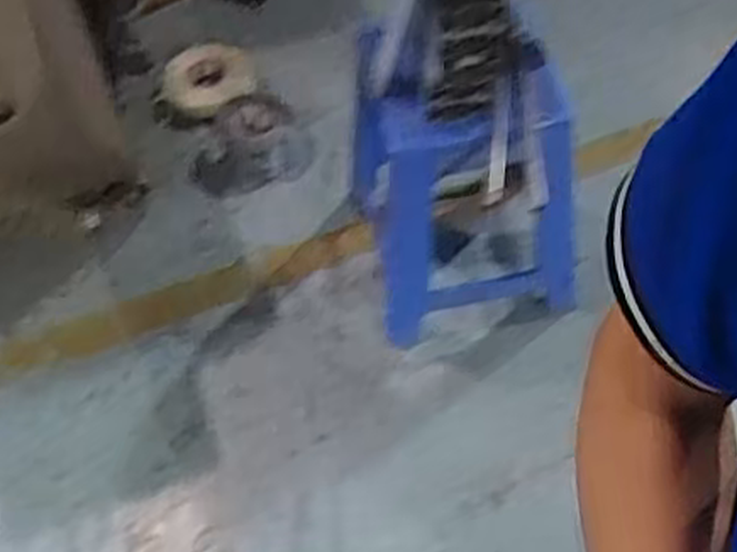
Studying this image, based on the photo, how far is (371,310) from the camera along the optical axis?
5.823 ft

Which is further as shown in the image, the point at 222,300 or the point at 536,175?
the point at 222,300

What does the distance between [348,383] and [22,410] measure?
0.559 metres

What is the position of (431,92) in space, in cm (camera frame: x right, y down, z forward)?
(8.5, -24.9, 134.1)

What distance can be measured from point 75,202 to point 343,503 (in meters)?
0.736

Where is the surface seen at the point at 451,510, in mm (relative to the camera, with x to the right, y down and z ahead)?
(137, 386, 1614)

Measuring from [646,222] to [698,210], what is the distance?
0.047 metres

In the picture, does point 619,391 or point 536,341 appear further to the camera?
point 536,341

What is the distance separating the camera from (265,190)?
6.488ft

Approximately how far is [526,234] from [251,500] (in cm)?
68.0

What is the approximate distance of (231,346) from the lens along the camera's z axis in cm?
178.7

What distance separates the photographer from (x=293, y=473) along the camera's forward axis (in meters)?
1.647

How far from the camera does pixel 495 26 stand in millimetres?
1243

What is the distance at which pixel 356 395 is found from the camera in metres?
1.706

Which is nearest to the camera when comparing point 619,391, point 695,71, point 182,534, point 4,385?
point 619,391

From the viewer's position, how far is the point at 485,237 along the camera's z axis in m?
1.792

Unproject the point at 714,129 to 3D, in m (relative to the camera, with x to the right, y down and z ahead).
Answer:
(0.123, -0.052, 0.348)

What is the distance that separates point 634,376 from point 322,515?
1223mm

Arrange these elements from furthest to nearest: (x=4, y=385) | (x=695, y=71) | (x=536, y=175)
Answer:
(x=695, y=71) > (x=4, y=385) > (x=536, y=175)

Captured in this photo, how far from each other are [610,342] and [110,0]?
60.33 inches

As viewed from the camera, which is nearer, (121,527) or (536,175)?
(536,175)

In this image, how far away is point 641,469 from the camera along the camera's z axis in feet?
1.453

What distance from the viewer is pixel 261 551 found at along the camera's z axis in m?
1.568
